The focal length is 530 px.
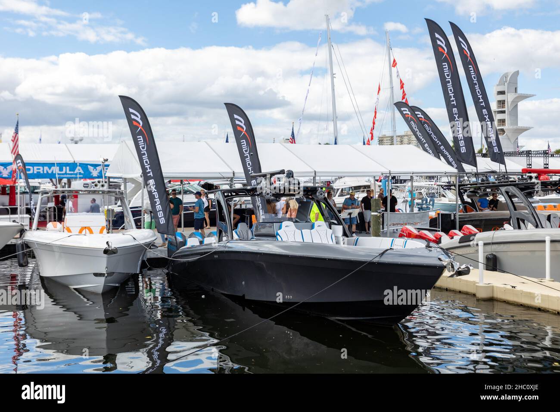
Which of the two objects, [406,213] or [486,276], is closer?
[486,276]

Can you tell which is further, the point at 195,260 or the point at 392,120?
the point at 392,120

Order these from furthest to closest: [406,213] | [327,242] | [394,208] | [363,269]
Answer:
1. [394,208]
2. [406,213]
3. [327,242]
4. [363,269]

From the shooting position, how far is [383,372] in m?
5.82

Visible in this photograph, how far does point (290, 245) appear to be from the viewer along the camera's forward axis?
755 centimetres

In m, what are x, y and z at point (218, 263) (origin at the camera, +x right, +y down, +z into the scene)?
(-1.01, 0.93, 8.71)

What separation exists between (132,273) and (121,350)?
4112 mm

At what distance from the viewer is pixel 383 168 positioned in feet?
50.0

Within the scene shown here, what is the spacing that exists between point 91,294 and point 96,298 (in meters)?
0.31

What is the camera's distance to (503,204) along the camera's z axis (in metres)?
16.5

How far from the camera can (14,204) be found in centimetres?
1912

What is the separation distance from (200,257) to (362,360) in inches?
152

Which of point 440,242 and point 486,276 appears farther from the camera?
point 440,242

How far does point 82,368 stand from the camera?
5.97m

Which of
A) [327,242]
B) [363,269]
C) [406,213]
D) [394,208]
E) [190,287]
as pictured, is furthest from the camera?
[394,208]

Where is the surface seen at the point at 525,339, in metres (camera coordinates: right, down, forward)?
(3.13, 1.71, 6.81)

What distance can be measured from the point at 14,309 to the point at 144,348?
3.57 m

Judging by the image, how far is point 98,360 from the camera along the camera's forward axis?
6.26 m

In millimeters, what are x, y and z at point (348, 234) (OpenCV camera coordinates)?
(1183, 496, 9250)

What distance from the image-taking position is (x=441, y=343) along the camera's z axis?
6.75 meters

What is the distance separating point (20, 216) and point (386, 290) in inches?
491

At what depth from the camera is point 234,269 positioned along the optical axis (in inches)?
330

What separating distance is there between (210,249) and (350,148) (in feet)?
29.7
